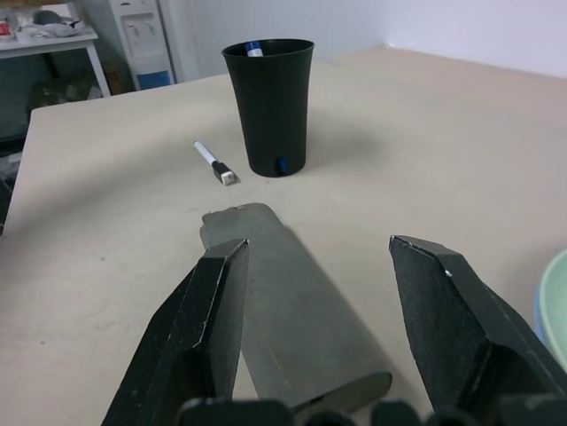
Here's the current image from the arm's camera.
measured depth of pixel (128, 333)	0.20 m
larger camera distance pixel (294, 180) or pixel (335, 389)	Pixel (294, 180)
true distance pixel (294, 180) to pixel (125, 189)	0.16 m
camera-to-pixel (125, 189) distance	0.33 m
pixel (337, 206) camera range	0.29 m
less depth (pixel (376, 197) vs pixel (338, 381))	Pixel (338, 381)
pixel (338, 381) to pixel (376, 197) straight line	0.19 m
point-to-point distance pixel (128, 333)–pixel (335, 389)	0.13 m
